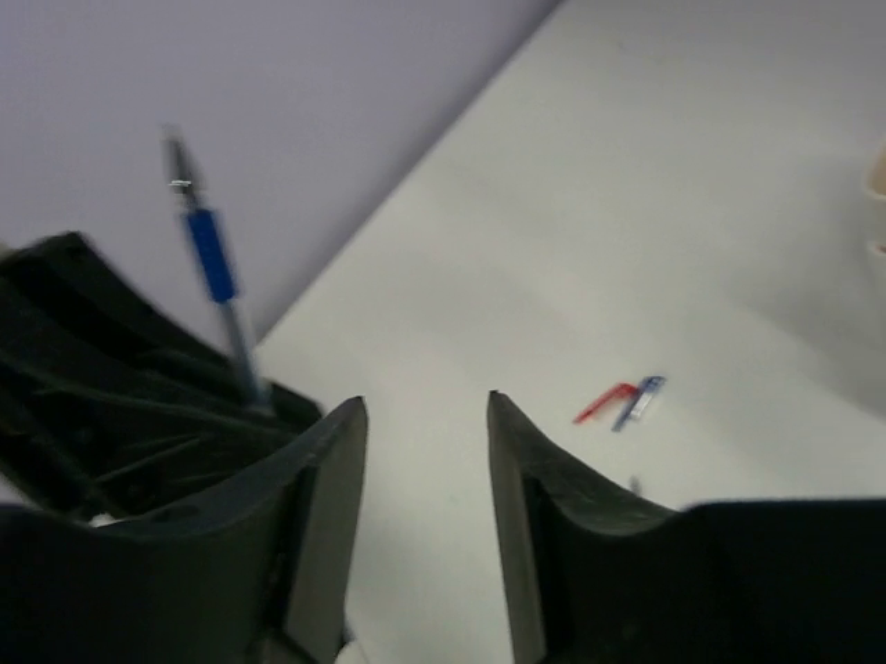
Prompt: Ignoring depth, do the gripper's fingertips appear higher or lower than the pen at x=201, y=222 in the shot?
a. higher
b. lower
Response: b

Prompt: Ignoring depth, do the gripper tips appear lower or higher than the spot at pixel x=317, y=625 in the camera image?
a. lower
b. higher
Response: b

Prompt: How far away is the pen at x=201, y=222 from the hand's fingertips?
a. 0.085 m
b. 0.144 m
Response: a

